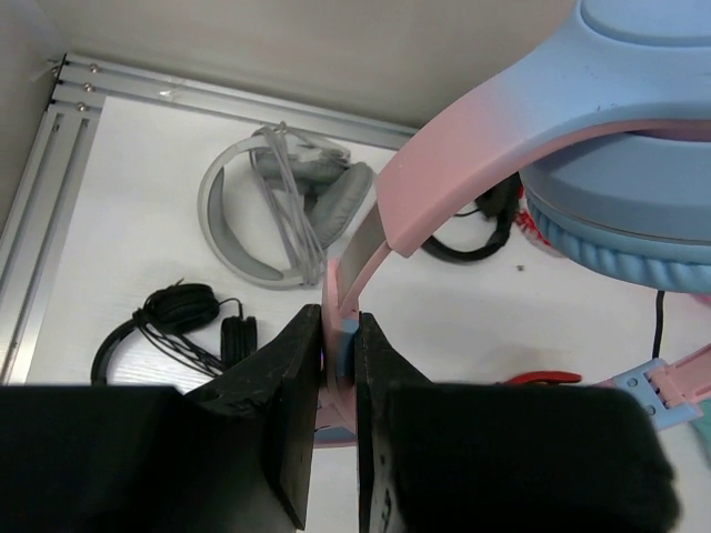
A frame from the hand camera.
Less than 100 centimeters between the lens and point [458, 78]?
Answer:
yes
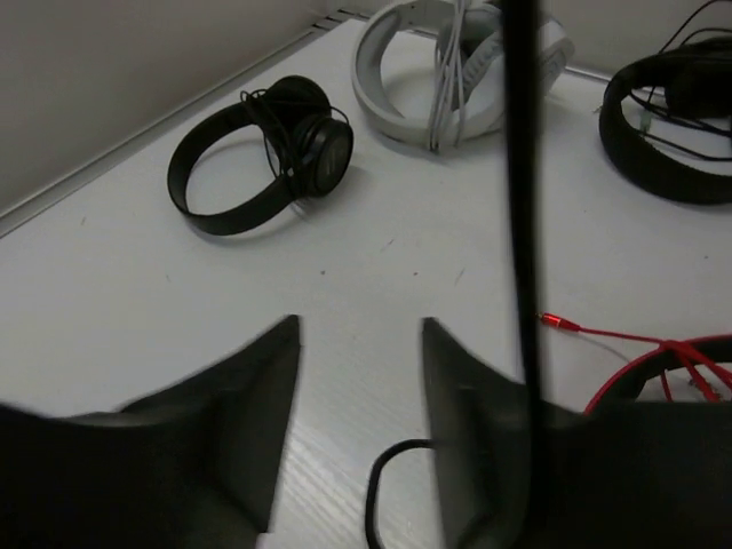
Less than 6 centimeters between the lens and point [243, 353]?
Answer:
no
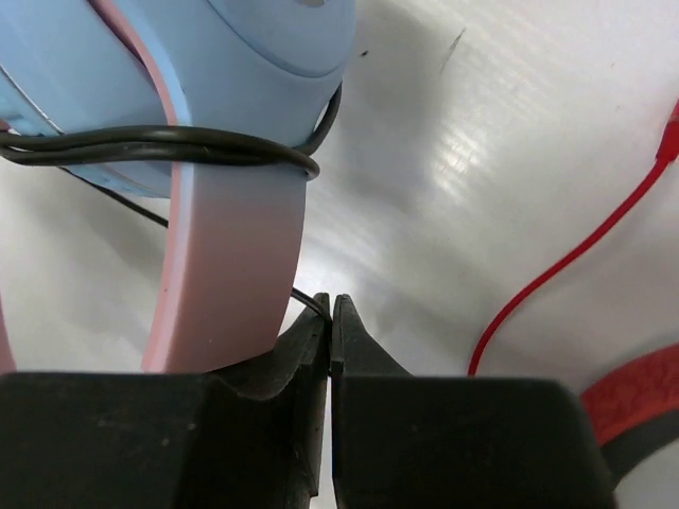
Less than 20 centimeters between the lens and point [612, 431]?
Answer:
yes
